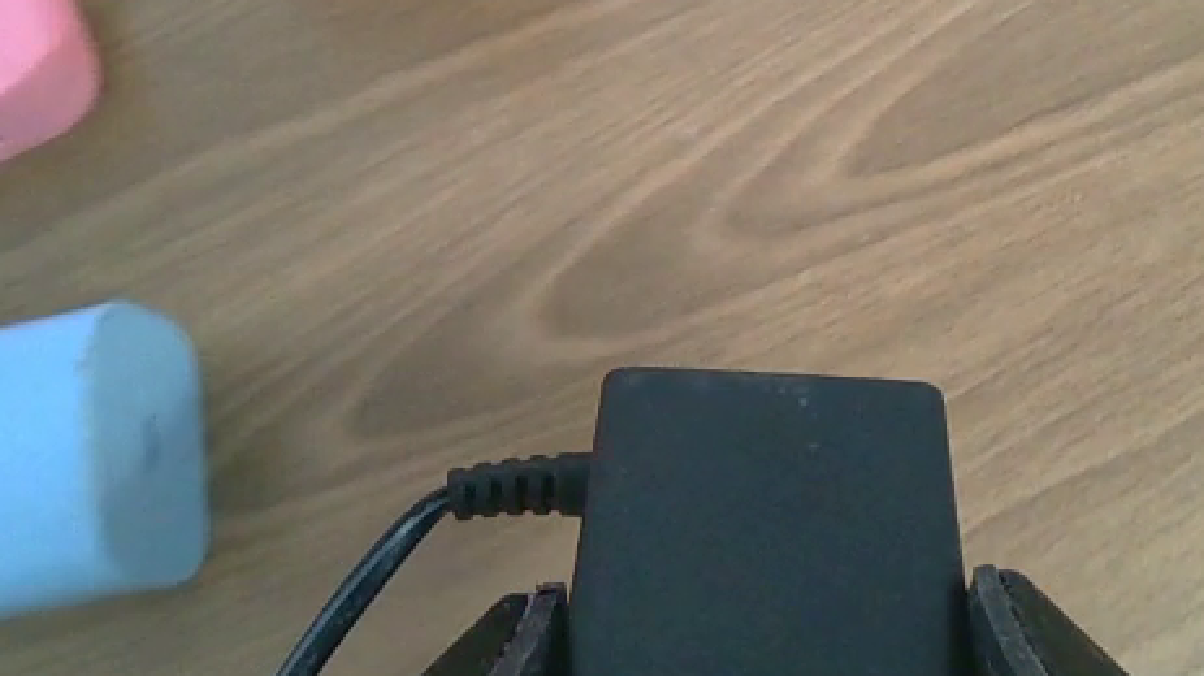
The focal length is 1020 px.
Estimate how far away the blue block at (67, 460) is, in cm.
14.7
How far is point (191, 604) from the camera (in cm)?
16.1
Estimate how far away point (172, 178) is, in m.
0.182
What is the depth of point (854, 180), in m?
0.177
